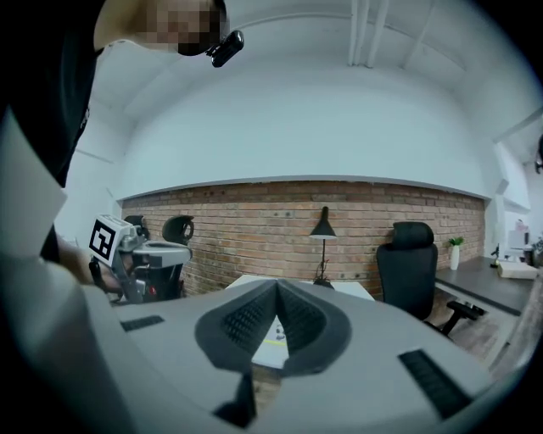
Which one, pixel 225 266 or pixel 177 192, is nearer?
pixel 225 266

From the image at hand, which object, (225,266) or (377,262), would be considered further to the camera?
(225,266)

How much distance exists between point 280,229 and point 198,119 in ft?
4.389

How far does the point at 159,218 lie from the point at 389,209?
2.244 metres

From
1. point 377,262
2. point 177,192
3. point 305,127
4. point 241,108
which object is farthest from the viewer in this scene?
point 177,192

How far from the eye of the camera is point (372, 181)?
720mm

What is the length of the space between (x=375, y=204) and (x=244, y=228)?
38.05 inches

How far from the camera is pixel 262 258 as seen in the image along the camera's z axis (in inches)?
35.36

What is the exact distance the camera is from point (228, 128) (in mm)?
889

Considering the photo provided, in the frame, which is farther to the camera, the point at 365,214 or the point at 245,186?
the point at 245,186

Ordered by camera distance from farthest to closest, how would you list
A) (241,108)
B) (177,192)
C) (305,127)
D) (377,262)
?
1. (177,192)
2. (241,108)
3. (305,127)
4. (377,262)

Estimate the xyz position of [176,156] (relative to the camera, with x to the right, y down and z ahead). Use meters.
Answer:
(-0.983, -0.605, 1.022)

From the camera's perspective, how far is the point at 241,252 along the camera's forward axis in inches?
36.95

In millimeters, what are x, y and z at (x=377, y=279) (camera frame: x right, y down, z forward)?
(727, 444, 706)

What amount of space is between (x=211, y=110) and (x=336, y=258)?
5.479 ft

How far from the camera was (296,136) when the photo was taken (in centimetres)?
76.7

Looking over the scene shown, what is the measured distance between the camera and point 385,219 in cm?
73.0

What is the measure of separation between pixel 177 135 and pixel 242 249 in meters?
1.395

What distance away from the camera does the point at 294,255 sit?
85.1cm

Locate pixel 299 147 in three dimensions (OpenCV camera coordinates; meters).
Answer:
(0.165, -0.446, 0.758)

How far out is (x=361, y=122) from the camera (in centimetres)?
67.5

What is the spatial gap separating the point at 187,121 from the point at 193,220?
1087 millimetres

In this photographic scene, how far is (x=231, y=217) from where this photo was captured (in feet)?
3.222
